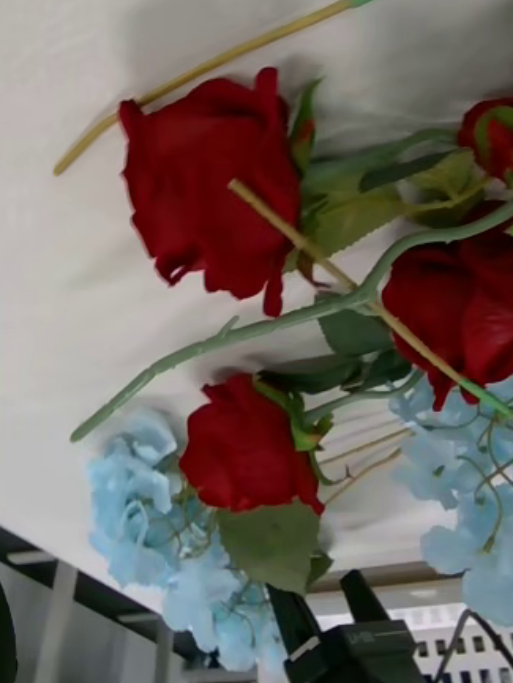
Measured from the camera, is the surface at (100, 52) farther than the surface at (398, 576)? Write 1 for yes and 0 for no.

0

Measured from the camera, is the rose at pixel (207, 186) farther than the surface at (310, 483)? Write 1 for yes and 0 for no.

0

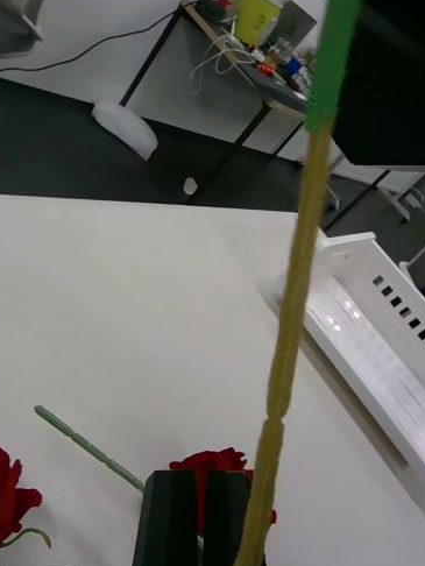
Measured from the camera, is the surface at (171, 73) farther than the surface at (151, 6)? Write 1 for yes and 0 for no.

1

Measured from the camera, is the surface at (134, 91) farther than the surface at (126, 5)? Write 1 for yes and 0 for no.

1

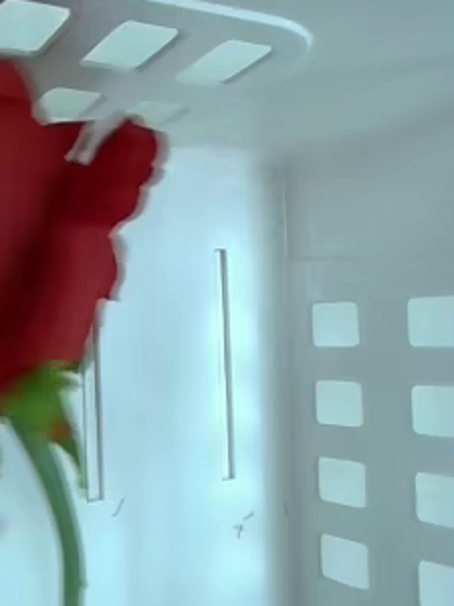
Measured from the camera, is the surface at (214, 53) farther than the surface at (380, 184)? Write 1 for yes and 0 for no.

0

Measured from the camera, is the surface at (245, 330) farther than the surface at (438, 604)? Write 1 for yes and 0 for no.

1

